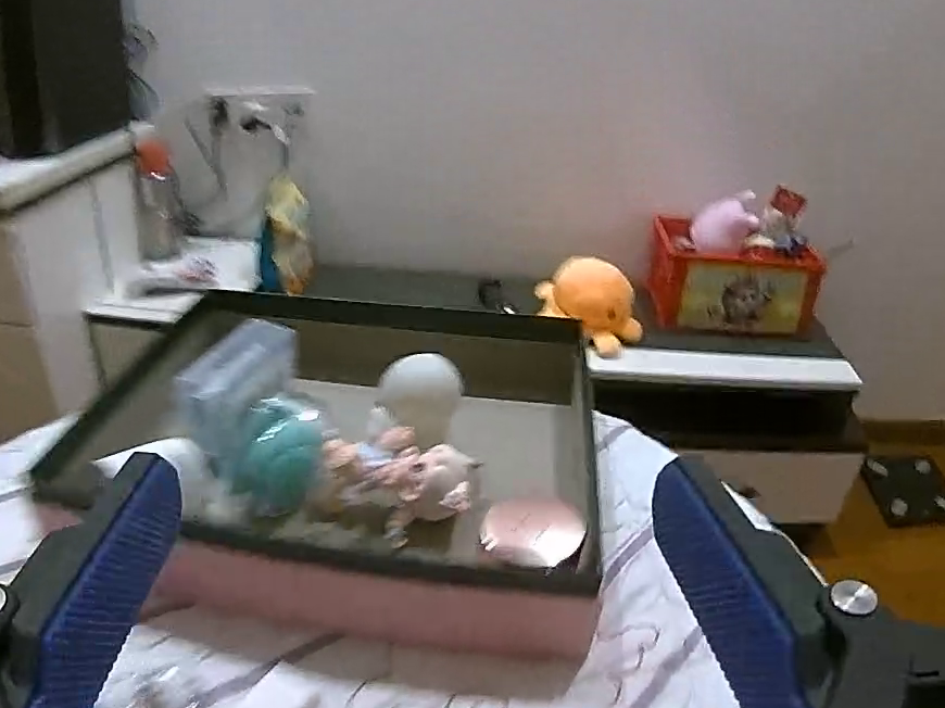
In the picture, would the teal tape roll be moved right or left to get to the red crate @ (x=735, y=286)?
Right.
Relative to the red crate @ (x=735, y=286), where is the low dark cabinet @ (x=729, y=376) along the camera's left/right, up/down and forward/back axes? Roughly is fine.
6 cm left, 15 cm down, 10 cm back.
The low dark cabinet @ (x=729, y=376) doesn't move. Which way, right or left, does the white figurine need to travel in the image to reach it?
Right.
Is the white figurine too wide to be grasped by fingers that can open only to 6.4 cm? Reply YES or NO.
NO.
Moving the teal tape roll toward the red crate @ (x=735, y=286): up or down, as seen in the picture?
Up.
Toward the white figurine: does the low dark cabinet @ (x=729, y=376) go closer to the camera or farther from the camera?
Closer.
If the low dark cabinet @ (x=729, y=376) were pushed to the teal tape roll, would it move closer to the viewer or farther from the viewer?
Closer.
